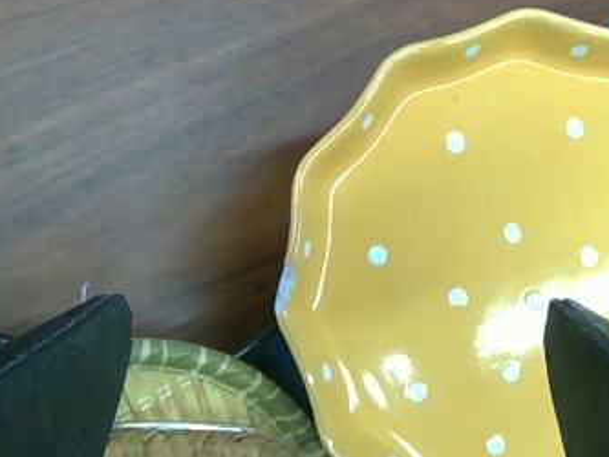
the point at (370, 134) z distance from camera ... 10.0 inches
deeper object, the point at (591, 31) vs the point at (119, 123) ... the point at (119, 123)
depth reading for the point at (438, 287) ... 10.3 inches
the point at (256, 132) depth from viewpoint ... 12.7 inches
the point at (187, 412) depth estimate ... 10.3 inches
the point at (130, 253) range from camera ... 11.9 inches
